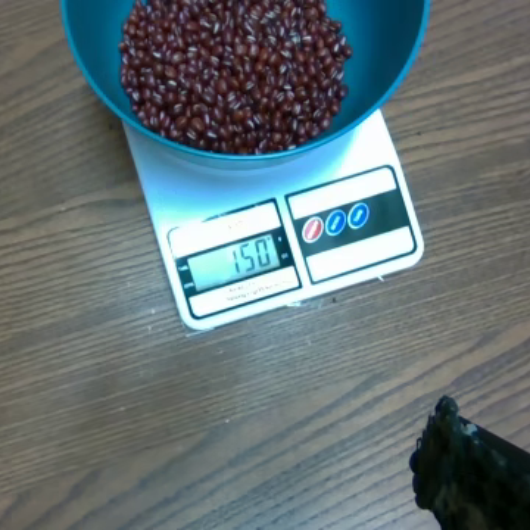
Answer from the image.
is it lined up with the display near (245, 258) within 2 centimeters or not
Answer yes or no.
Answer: No
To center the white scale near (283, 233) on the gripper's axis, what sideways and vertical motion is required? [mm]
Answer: Right 49 millimeters, down 35 millimeters
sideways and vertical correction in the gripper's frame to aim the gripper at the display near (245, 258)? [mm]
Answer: Right 26 millimeters, down 48 millimeters
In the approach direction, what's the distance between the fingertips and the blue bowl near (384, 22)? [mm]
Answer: 195 millimeters
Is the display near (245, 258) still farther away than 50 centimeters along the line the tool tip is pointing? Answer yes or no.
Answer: No
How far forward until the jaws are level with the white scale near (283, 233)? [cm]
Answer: 19.2 centimeters
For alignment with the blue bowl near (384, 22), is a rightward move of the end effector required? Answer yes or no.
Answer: Yes
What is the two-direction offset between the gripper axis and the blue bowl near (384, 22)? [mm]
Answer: Right 92 millimeters, up 77 millimeters
